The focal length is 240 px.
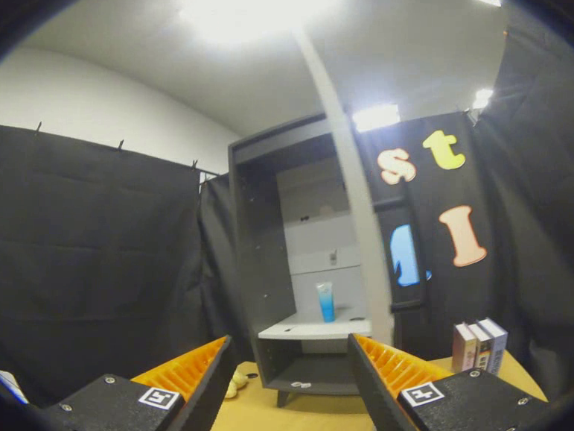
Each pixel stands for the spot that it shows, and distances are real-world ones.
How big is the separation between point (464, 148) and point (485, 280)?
0.81m

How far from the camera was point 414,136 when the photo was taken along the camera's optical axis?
48.87 inches

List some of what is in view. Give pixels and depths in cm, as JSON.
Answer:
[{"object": "light-coloured shelf", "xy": [315, 326], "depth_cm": 59.3}, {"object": "cabinet", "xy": [296, 253], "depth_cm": 87.8}]

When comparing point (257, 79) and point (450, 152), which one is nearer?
point (450, 152)

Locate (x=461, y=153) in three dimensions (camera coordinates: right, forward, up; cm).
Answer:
(94.1, 104.4, 40.8)

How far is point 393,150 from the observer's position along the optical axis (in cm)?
127.2

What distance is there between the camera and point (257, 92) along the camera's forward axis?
2451mm

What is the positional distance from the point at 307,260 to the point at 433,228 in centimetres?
65.6

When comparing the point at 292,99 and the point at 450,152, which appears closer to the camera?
the point at 450,152

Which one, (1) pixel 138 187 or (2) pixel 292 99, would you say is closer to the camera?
(1) pixel 138 187

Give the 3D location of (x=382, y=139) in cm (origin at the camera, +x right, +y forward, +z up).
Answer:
(57.0, 134.0, 54.1)

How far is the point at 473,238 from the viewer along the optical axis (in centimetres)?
88.8

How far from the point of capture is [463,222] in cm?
93.9

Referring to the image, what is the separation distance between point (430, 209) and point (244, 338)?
1.22 m

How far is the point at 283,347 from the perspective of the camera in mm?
650

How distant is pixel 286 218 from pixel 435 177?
2.709 ft

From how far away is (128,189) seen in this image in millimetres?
1172

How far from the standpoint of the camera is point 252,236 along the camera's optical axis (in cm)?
69.4
